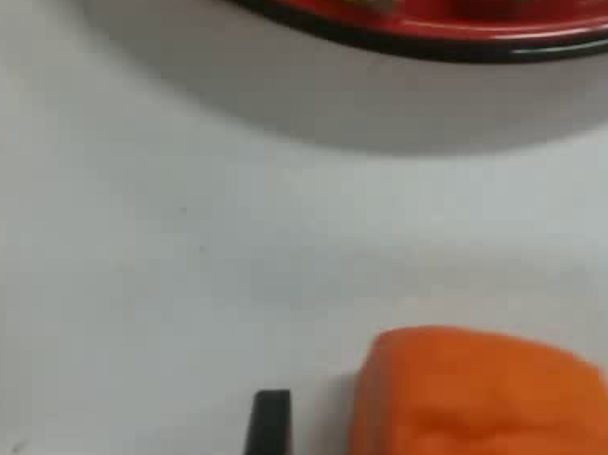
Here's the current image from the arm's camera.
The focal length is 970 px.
> Which is the closer of the two, the spot at 419,69 or the orange block near 491,446? Tell me briefly.
The orange block near 491,446.
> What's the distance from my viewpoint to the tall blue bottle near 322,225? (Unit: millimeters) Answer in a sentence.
I can't tell, because I don't see any tall blue bottle.
